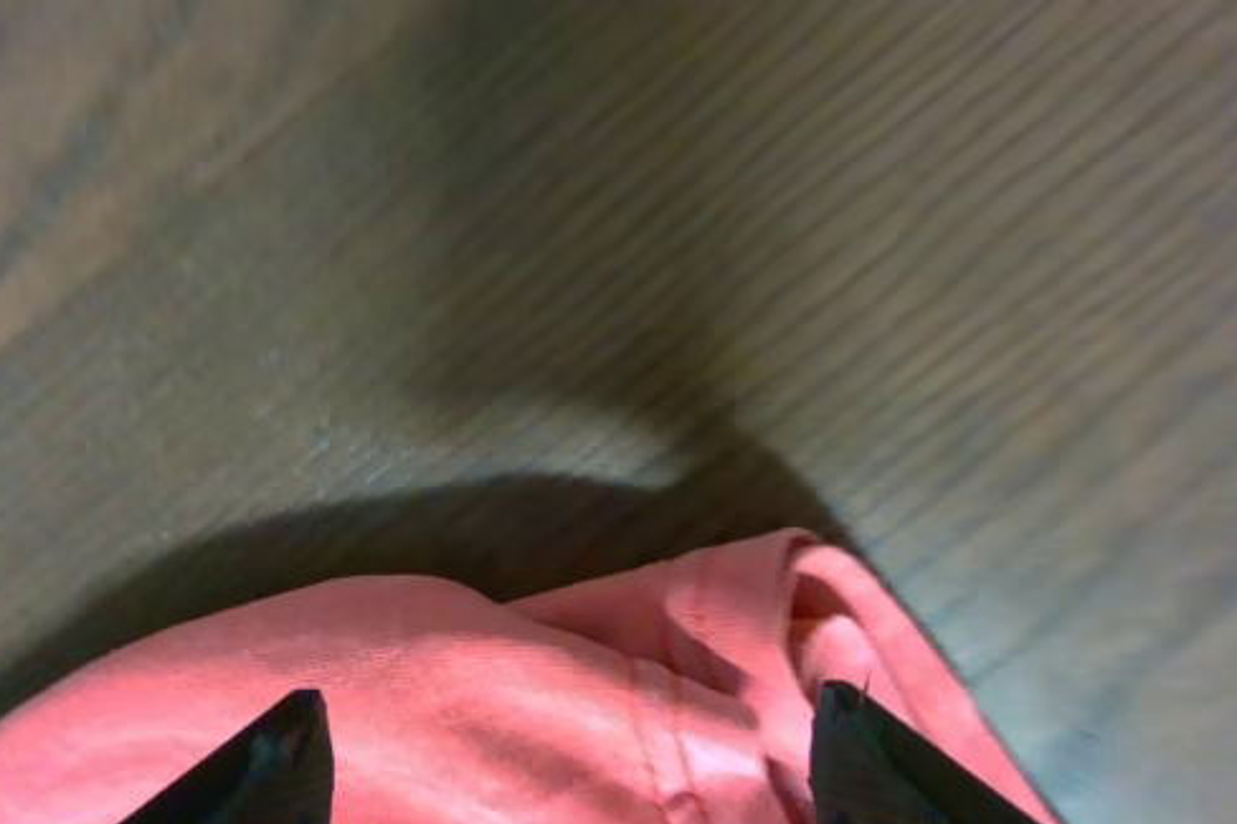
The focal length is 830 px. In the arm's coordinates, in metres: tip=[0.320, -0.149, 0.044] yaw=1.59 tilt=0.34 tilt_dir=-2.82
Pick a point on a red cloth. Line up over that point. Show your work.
Red cloth: pixel (569, 726)
Going straight down, the gripper lands at: (596, 622)
Gap right in the picture ≈ -0.004 m
Gap up in the picture ≈ -0.017 m
Picture right, in the arm's axes = (cos(yaw), sin(yaw)) = (cos(1.59), sin(1.59)) = (-0.019, 1.000)
Picture up, in the arm's axes = (-sin(yaw), cos(yaw)) = (-1.000, -0.019)
Move = gap right · picture right + gap up · picture up = -0.004 · (-0.019, 1.000) + (-0.017) · (-1.000, -0.019) = (0.017, -0.004) m
Goal = tip + move = (0.320, -0.149) + (0.017, -0.004) = (0.337, -0.153) m
Length of the move = √(0.017² + (-0.004)²) = 0.017 m
Already lined up (within 0.02 m)? 0.017 < 0.02, so yes
